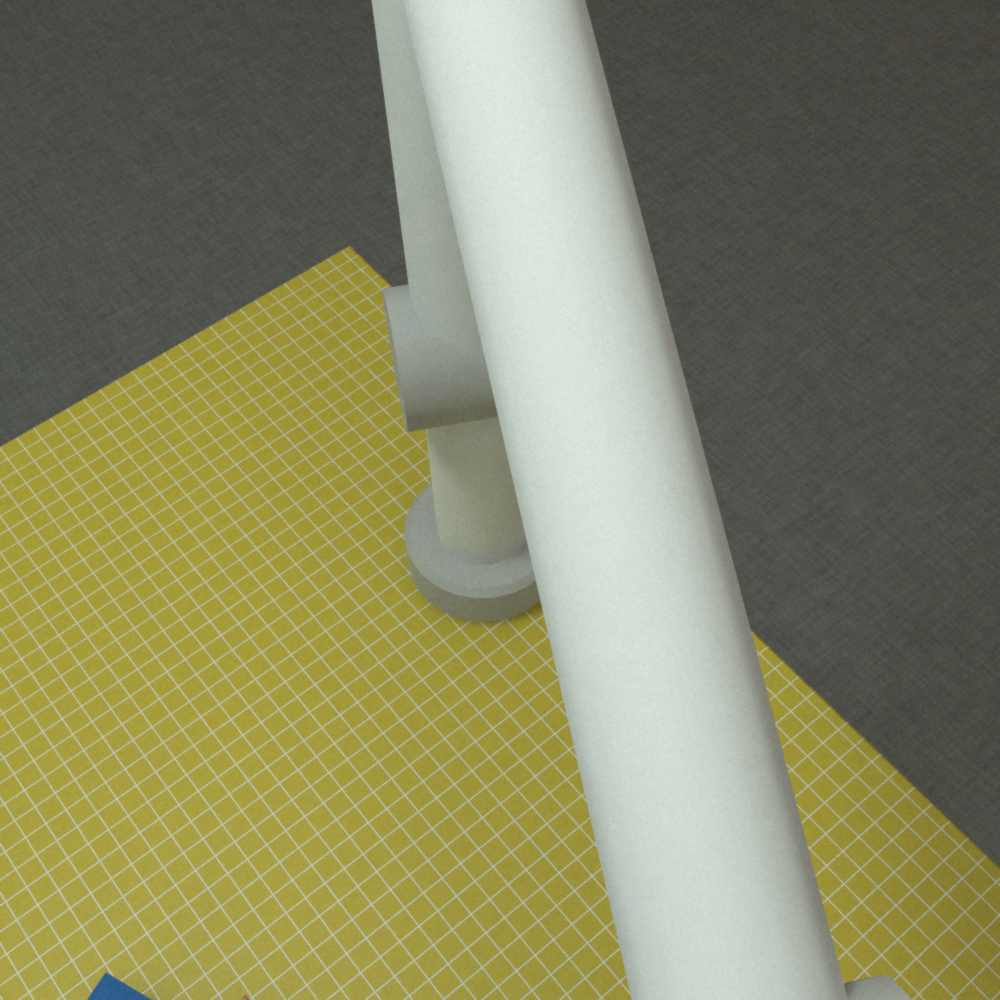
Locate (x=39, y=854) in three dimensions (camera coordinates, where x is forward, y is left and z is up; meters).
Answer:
(0.700, 0.239, -0.184)

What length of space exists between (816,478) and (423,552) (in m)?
1.109

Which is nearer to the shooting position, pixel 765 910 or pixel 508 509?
pixel 765 910

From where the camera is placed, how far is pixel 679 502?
1.131ft

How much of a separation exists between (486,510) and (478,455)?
0.049 metres

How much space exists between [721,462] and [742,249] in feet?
1.283

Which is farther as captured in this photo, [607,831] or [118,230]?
[118,230]

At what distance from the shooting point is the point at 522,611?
76.7 cm

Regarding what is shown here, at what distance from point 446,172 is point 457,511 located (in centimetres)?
34.2

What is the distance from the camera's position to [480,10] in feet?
1.227

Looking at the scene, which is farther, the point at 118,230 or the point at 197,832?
the point at 118,230

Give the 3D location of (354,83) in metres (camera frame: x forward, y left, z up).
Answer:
(2.223, 0.240, 0.687)

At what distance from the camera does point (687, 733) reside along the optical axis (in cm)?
32.8

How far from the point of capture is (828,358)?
1.876 metres

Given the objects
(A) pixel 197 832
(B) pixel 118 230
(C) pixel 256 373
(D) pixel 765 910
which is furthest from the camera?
(B) pixel 118 230

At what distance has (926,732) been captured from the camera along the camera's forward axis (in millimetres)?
1563

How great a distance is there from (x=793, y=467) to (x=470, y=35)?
1.458 m

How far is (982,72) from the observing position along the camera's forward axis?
7.229 feet

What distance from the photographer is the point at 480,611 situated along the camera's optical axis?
0.756 m

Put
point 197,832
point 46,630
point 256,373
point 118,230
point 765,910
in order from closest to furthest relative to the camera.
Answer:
point 765,910
point 197,832
point 46,630
point 256,373
point 118,230

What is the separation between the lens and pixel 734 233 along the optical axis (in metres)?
2.014

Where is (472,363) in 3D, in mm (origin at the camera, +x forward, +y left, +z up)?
(604, 12, 61)

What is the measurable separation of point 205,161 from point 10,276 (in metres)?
0.355
